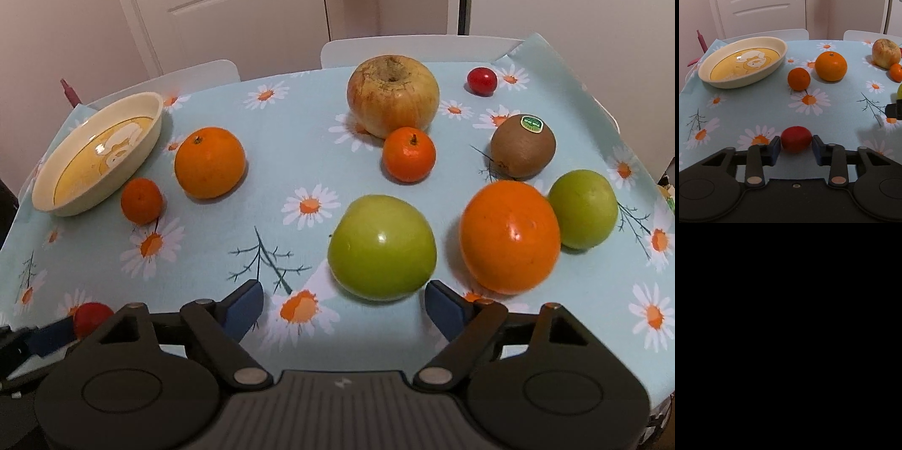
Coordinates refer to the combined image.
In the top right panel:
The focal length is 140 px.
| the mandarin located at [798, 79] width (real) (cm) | 3.6 |
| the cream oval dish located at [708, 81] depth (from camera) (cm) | 20.9 |
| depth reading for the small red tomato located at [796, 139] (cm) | 14.6 |
